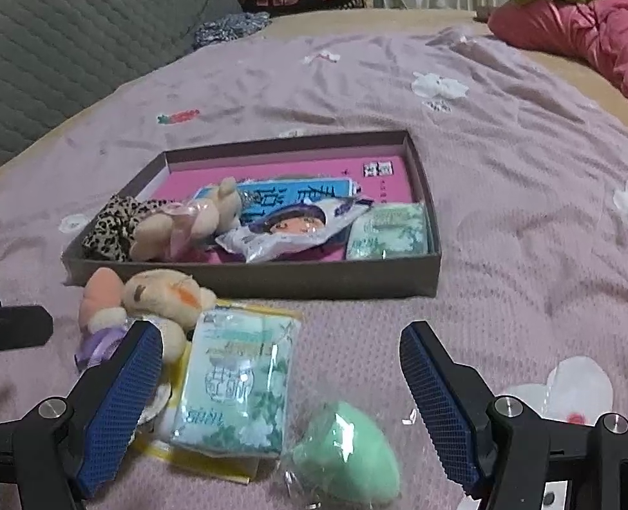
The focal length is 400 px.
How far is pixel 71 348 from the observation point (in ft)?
0.811

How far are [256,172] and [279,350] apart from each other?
0.930 feet

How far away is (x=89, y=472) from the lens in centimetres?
6.2

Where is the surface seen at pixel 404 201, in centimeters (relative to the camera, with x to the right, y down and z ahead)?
(8.3, -4.7, 35.2)

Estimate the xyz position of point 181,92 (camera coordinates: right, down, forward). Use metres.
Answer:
(-0.257, -0.317, 0.702)

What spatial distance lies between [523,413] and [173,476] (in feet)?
0.576

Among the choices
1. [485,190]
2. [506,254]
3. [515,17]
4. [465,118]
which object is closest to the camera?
[506,254]

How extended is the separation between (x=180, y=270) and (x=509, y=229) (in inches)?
10.31

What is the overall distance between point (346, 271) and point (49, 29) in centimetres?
92.8

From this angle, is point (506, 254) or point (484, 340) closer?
point (484, 340)

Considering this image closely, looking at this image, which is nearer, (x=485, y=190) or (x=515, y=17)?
(x=485, y=190)

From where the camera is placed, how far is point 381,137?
16.73 inches

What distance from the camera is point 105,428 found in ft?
0.241

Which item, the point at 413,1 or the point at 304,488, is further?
the point at 413,1

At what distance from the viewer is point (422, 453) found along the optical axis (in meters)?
0.176

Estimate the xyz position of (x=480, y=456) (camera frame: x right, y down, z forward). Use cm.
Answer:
(3.4, 4.1, 6.8)

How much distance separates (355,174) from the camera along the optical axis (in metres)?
0.409

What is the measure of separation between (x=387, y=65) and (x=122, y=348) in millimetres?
716

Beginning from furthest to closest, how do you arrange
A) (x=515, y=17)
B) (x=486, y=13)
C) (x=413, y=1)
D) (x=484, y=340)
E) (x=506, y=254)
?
(x=413, y=1) → (x=486, y=13) → (x=515, y=17) → (x=506, y=254) → (x=484, y=340)

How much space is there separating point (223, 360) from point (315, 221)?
0.149m

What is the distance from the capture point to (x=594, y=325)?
0.216 meters

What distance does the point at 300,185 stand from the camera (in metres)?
0.403

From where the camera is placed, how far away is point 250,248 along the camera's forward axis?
0.904ft
